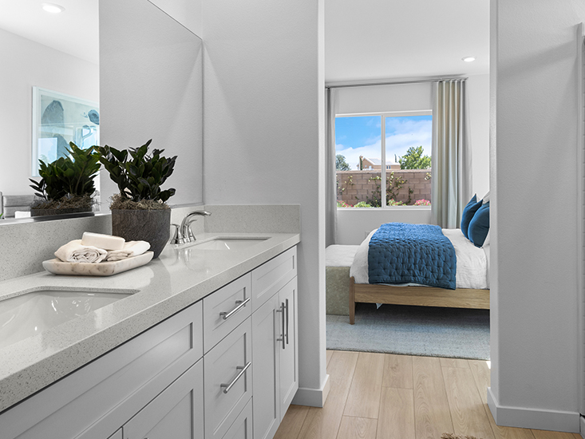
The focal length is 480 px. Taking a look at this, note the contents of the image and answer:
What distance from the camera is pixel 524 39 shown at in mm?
2177

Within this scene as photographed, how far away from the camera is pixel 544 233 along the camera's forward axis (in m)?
2.21

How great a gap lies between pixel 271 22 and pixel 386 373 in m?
2.13

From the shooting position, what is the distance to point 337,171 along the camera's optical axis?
7.22 meters

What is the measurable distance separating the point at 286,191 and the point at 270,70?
64 centimetres

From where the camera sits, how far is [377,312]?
169 inches

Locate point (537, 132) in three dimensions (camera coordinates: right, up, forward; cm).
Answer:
(113, 40, 219)

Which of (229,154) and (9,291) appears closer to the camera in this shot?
(9,291)

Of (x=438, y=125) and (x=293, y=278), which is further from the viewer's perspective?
(x=438, y=125)

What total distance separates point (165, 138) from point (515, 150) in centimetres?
163

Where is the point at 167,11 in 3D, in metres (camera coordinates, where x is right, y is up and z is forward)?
(-0.59, 0.99, 2.21)

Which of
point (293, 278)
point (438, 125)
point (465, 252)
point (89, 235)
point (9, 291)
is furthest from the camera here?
point (438, 125)

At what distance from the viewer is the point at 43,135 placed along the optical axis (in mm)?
1462

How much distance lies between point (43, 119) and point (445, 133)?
19.7ft

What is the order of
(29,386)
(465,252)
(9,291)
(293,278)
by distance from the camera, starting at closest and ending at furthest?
1. (29,386)
2. (9,291)
3. (293,278)
4. (465,252)

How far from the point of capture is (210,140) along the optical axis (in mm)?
2564

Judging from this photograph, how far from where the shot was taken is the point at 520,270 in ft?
7.35

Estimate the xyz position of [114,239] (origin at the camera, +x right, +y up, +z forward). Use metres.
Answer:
(-0.57, -0.06, 1.53)

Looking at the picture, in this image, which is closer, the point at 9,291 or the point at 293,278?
the point at 9,291

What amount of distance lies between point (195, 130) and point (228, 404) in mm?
1483

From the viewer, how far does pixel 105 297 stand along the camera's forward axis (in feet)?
3.92

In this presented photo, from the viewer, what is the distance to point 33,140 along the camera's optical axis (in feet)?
4.65

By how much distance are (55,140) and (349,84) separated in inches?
233
